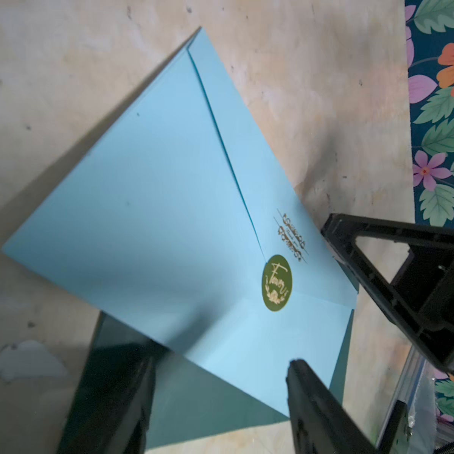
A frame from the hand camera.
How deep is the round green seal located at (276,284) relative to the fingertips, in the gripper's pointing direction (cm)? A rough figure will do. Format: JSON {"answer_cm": 6}
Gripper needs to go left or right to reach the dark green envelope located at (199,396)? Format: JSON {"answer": "left"}
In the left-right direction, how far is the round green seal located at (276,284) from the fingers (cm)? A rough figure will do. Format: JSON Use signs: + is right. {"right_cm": 3}
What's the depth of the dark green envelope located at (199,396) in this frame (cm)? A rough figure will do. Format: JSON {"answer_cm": 11}
